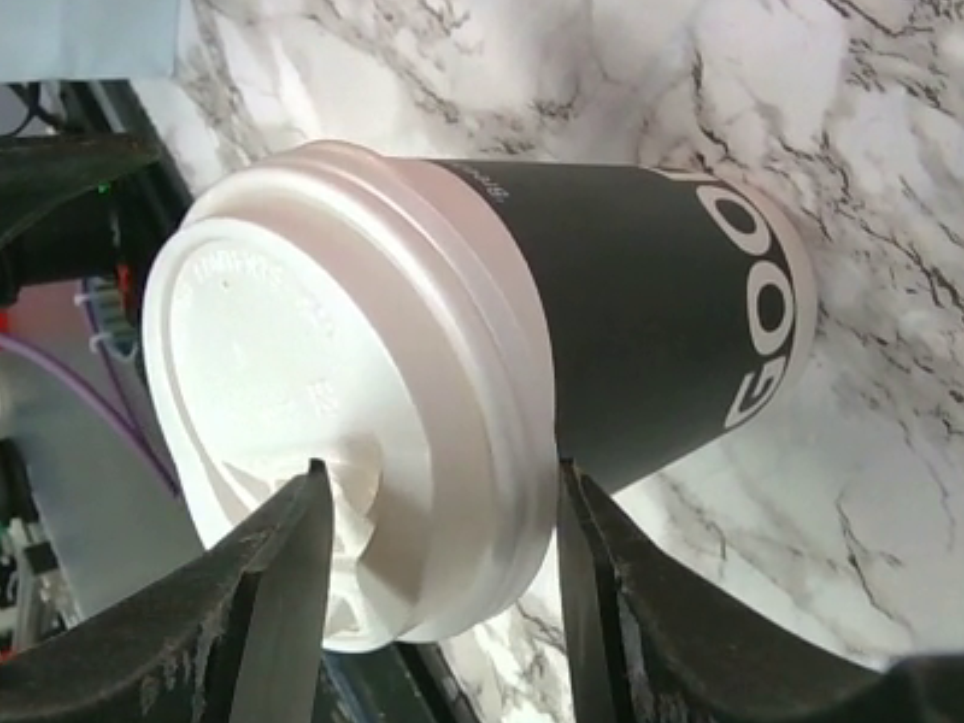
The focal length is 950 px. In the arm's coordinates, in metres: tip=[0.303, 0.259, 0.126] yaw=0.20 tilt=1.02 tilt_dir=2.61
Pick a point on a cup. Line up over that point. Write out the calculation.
Cup: at (435, 328)
Where the gripper would land: (442, 496)
Gap right in the image ≈ 0.003 m
Gap up in the image ≈ 0.028 m
Image right, in the arm's axes = (cos(yaw), sin(yaw)) = (cos(0.20), sin(0.20)) = (0.980, 0.199)
Image up, in the arm's axes = (-sin(yaw), cos(yaw)) = (-0.199, 0.980)
Move = gap right × image right + gap up × image up = 0.003 × (0.980, 0.199) + 0.028 × (-0.199, 0.980) = (-0.003, 0.028) m
Goal = tip + move = (0.303, 0.259) + (-0.003, 0.028) = (0.300, 0.287) m
Length of the move = √((-0.003)² + 0.028²) = 0.028 m
Already lined up (within 0.02 m)? 0.028 ≥ 0.02, so no
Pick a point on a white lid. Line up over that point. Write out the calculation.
White lid: at (343, 316)
Where the gripper would land: (442, 496)
Gap right in the image ≈ -0.005 m
Gap up in the image ≈ 0.030 m
Image right, in the arm's axes = (cos(yaw), sin(yaw)) = (cos(0.20), sin(0.20)) = (0.980, 0.199)
Image up, in the arm's axes = (-sin(yaw), cos(yaw)) = (-0.199, 0.980)
Move = gap right × image right + gap up × image up = -0.005 × (0.980, 0.199) + 0.030 × (-0.199, 0.980) = (-0.011, 0.028) m
Goal = tip + move = (0.303, 0.259) + (-0.011, 0.028) = (0.292, 0.287) m
Length of the move = √((-0.011)² + 0.028²) = 0.030 m
Already lined up (within 0.02 m)? 0.030 ≥ 0.02, so no
